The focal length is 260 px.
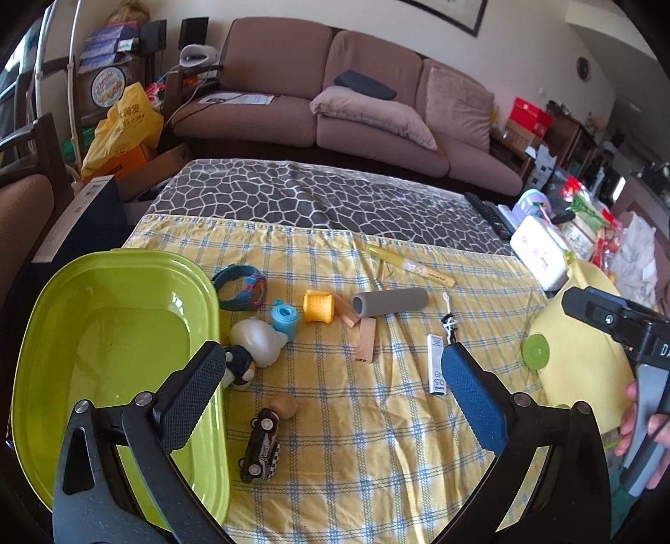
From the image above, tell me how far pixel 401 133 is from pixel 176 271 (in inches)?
38.84

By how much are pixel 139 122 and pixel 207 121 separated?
11.00 inches

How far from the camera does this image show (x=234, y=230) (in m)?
0.341

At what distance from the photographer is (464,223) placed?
53.4 centimetres

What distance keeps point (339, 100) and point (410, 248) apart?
2.553 ft

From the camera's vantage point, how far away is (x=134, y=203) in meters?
0.753

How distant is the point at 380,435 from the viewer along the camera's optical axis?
0.195 m

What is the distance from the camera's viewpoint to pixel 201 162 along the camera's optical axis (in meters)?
0.465

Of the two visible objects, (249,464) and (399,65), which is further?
(399,65)

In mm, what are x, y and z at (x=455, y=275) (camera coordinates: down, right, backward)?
(10, 200, -389)

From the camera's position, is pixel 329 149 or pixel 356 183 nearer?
pixel 356 183

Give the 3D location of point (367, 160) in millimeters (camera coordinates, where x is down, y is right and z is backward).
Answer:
(-458, 143, -1007)

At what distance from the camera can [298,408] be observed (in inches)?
7.98

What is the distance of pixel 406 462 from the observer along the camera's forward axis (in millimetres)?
179

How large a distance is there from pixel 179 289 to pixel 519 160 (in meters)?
1.834

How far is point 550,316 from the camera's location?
26.5 centimetres

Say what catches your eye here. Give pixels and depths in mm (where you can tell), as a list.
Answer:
- grey pebble-pattern cover (318, 196): 454 mm
- wooden knob (284, 407): 184 mm
- green tray (53, 293)
